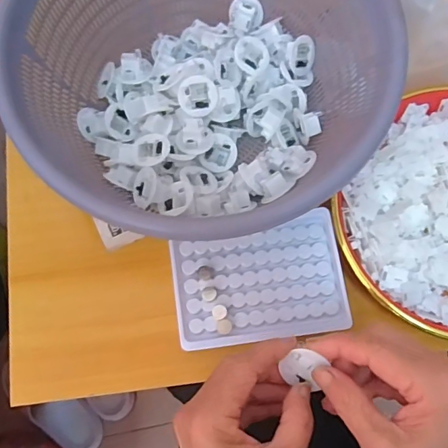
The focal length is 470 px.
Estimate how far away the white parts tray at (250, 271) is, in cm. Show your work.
Edge pixels: (174, 293), (342, 268)
Physical span: about 13.4 cm
Apparent span = sqrt((342 - 174)^2 + (293 - 268)^2) = 170 px
Distance = focal length * physical span / apparent span = 470 * 13.4 / 170 = 37.0 cm
